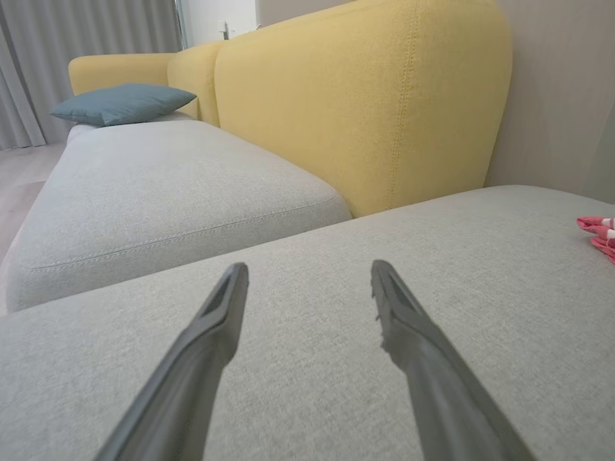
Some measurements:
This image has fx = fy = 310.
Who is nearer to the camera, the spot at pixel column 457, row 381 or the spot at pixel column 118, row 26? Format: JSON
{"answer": "spot at pixel column 457, row 381"}
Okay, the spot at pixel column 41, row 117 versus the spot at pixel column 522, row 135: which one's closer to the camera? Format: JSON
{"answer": "spot at pixel column 522, row 135"}
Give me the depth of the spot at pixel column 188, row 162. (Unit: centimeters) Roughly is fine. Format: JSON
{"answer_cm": 66}
